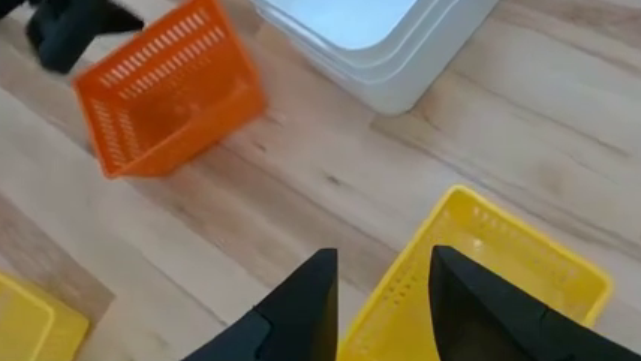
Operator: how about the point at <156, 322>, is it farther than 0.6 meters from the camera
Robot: No
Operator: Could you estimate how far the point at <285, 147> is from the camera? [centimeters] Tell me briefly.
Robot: The z-distance from the camera to the point at <285, 147> is 43 centimeters.
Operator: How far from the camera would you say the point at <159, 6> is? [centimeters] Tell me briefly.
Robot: The point at <159, 6> sits 53 centimeters from the camera.
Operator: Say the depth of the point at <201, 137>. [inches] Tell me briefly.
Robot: In camera coordinates, the point at <201, 137> has a depth of 17 inches.
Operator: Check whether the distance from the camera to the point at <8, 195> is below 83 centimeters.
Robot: Yes
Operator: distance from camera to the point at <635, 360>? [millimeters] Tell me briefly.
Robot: Along the camera's viewing axis, the point at <635, 360> is 60 millimeters out.
